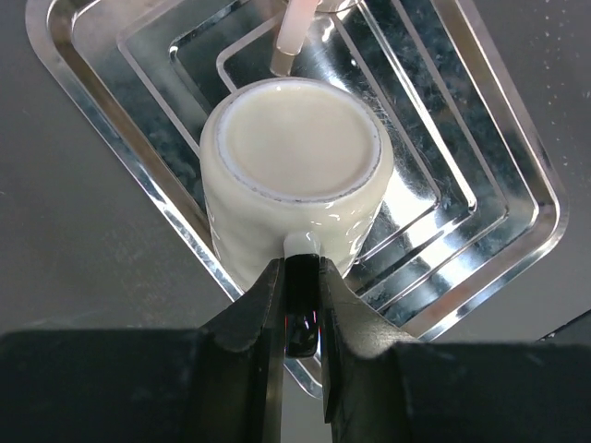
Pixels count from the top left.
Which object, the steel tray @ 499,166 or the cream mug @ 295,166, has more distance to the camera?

The steel tray.

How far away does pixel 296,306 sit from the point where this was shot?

12.4 cm.

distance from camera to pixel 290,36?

21.0 cm.

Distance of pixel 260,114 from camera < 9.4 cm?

No.

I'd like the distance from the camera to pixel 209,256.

24.8 cm.

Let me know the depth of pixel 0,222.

23.3 cm.

